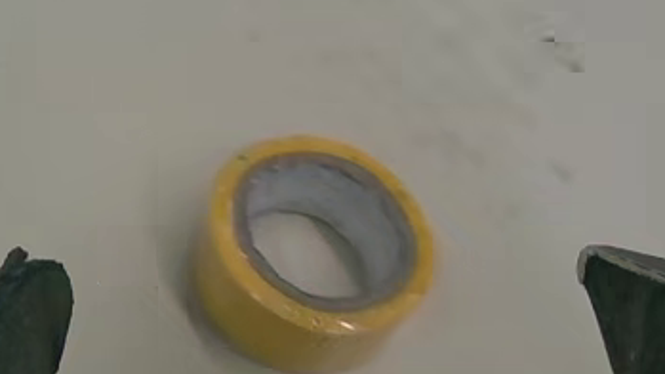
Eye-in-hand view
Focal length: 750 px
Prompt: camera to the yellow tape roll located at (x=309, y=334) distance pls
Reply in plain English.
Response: The z-distance from the camera to the yellow tape roll located at (x=309, y=334) is 12.9 cm.

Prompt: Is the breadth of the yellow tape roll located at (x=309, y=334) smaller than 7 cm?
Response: Yes.

